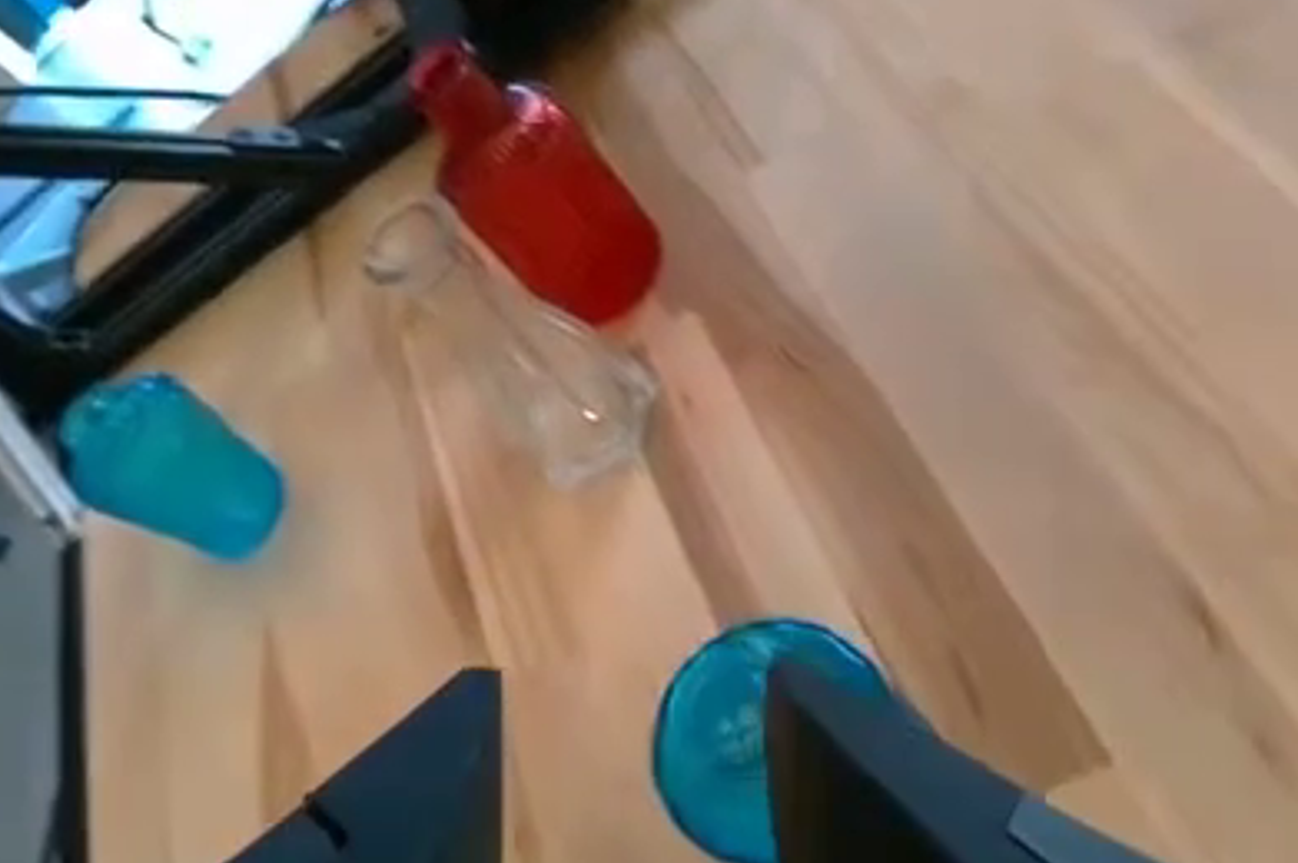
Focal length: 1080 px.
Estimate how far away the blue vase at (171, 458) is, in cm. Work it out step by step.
Physical size ≈ 10.4 cm
Edge pixels: (68, 418), (284, 503)
Size in the image = √((284 - 68)² + (503 - 418)²) = 232 px
Depth = focal length × physical size / size in the image = 1080 × 10.4 / 232 = 48.4 cm
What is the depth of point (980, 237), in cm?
38.9
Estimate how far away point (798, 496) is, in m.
0.385
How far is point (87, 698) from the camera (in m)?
0.552
